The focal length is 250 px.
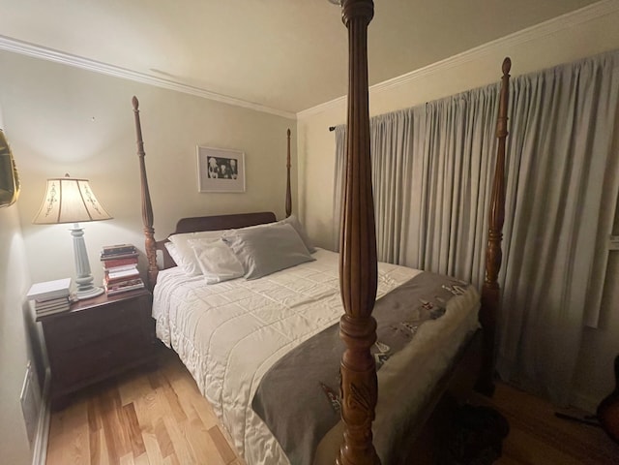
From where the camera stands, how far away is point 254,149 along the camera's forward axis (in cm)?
286

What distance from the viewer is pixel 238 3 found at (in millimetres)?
1350

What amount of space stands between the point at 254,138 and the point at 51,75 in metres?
1.60

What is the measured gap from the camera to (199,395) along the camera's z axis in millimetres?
1697

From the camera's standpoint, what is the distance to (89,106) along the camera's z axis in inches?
74.4

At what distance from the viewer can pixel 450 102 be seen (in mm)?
1958

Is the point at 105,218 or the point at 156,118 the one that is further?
the point at 156,118

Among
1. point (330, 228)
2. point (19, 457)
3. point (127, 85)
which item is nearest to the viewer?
point (19, 457)

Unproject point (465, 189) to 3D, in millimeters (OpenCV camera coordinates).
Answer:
(1201, -331, 1939)

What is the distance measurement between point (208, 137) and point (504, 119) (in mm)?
2383

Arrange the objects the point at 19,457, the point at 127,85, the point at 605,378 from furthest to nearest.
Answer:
the point at 127,85 > the point at 605,378 > the point at 19,457

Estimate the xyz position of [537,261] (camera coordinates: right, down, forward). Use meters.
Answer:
(1.51, 0.19, 1.68)

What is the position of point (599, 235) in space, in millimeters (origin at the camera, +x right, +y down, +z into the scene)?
(1712, 20, 1490)

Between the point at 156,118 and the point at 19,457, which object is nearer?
the point at 19,457

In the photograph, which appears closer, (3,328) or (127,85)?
(3,328)

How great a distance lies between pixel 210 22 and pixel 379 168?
5.61 feet

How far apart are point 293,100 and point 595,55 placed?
226 cm

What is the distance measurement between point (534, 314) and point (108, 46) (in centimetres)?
337

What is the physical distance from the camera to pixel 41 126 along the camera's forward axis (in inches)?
67.9

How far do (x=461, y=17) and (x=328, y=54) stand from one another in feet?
2.77

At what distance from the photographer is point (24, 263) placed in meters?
1.64

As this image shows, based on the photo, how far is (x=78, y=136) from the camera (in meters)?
1.86

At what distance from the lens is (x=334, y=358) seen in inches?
36.3
